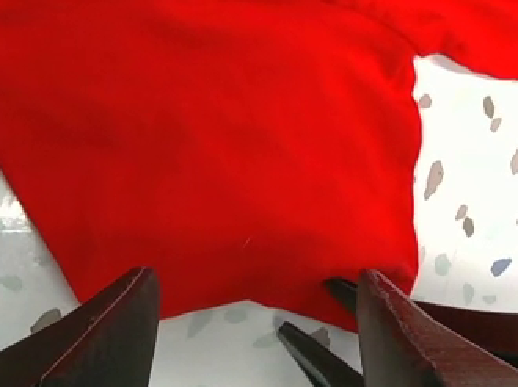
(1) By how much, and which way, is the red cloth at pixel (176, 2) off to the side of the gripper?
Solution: left by 2.9 cm
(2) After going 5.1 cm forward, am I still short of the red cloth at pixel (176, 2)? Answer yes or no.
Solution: yes
